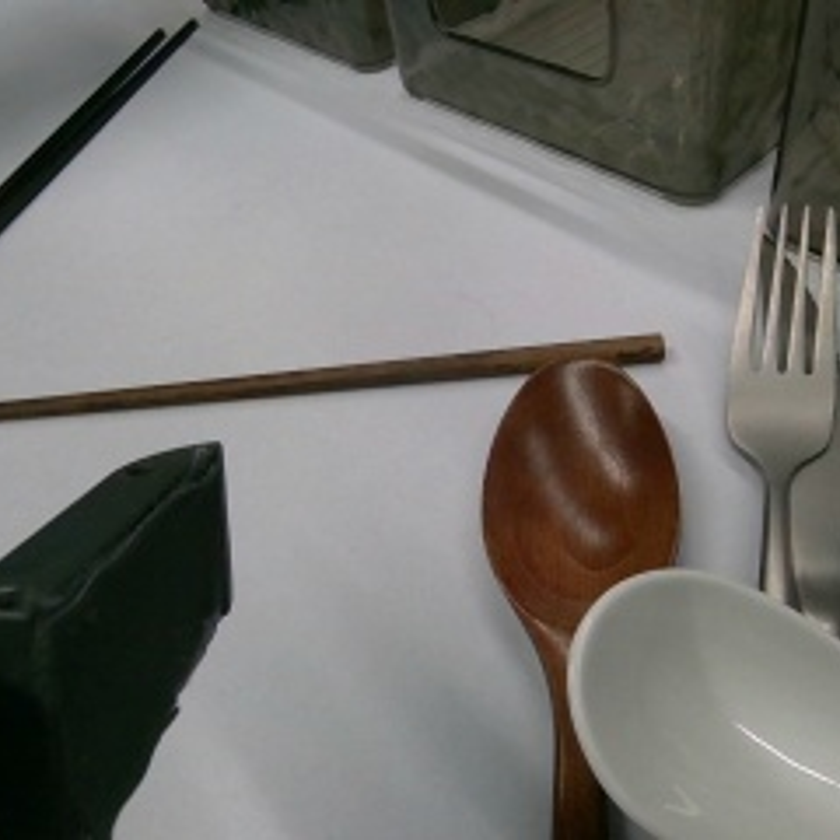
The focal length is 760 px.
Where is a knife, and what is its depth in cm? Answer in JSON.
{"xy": [838, 484], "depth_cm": 16.0}
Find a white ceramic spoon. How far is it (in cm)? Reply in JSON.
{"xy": [750, 736], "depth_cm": 11.8}
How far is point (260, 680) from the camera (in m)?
0.154
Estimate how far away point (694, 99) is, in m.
0.213
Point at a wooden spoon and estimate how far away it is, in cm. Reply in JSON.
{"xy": [582, 502], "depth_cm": 15.5}
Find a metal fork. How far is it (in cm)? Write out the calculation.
Position in the image: (782, 390)
Endpoints: (729, 407), (831, 407)
Span in the image = 831 - 729 = 102 px
True span ≈ 2.2 cm
Depth = focal length · true span / span in the image = 760 · 2.2 / 102 = 16.4 cm
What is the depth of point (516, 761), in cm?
13.7
